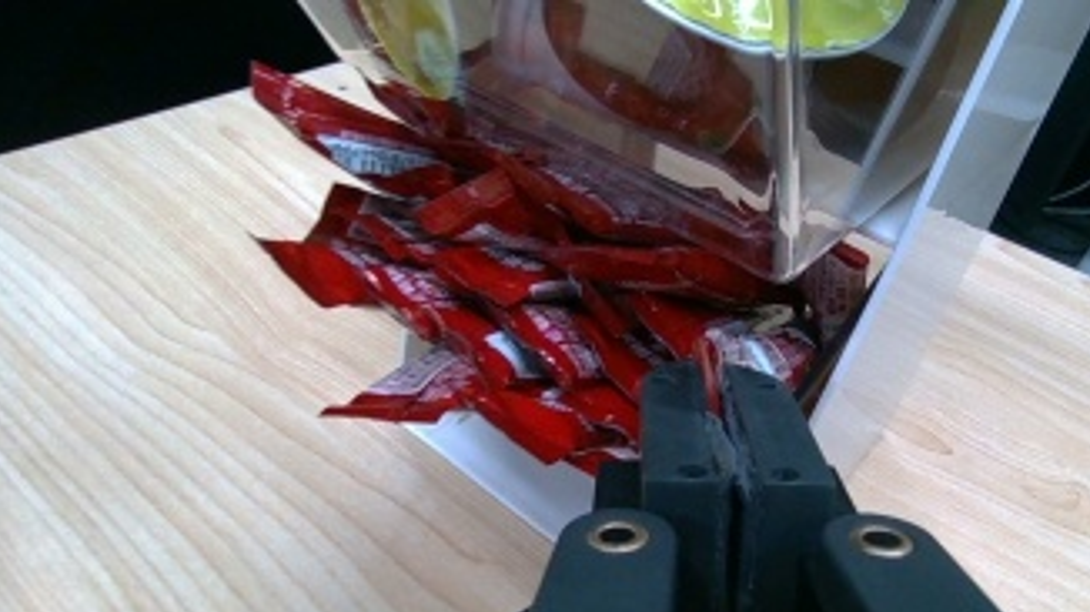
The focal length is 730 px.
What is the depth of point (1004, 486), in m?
0.272
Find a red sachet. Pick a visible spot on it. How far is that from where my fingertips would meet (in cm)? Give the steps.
Where the fingertips would meet: pixel (704, 443), depth ≈ 11.2 cm
Red sachet: pixel (429, 389), depth ≈ 14.8 cm
Forward = object depth − fingertip depth = 14.8 − 11.2 = 3.6 cm
Right of the fingertips ≈ -5.3 cm
Down from the fingertips ≈ -0.9 cm
Distance = √(forward² + right² + down²) = √(3.6² + (-5.3)² + (-0.9)²) = 6.5 cm
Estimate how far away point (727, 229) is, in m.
0.121
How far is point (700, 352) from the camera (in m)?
0.147
